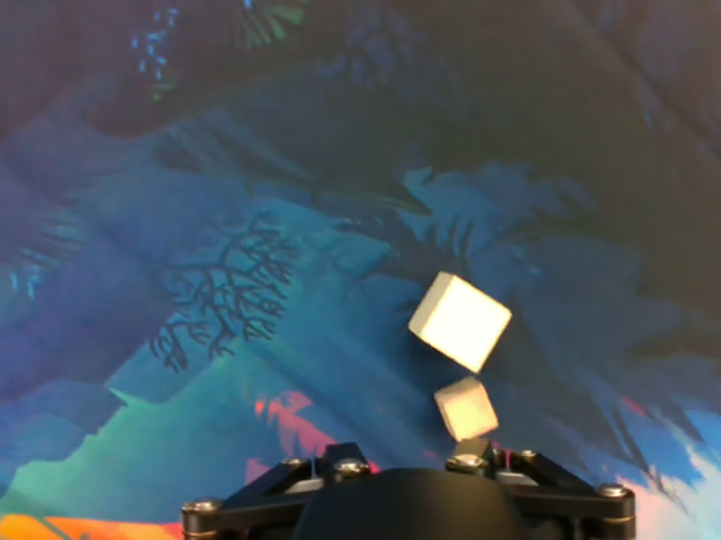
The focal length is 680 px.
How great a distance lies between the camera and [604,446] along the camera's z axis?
0.331 meters

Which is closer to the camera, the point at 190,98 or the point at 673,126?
the point at 190,98

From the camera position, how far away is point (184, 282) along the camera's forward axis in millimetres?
305

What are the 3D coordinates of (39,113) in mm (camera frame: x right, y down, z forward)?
(-133, -65, 296)

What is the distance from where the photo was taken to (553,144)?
320 mm

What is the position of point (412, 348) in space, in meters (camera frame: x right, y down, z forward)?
(0.024, 0.037, 0.318)

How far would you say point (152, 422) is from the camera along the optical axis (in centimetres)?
30.7

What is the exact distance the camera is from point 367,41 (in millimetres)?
309

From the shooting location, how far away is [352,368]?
0.315 metres

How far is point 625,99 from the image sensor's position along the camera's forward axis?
323 millimetres

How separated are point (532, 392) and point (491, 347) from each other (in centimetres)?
3.1

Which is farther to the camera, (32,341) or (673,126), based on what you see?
(673,126)

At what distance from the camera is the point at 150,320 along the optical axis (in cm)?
30.5

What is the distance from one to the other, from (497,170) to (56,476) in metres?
0.239

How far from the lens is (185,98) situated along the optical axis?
0.302 meters

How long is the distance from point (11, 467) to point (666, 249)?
0.316 m

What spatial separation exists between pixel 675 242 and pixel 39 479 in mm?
313

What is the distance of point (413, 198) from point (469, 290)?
0.054 meters

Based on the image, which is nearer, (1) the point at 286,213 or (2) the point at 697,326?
(1) the point at 286,213

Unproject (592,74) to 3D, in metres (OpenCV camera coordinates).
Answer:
(0.111, -0.094, 0.321)
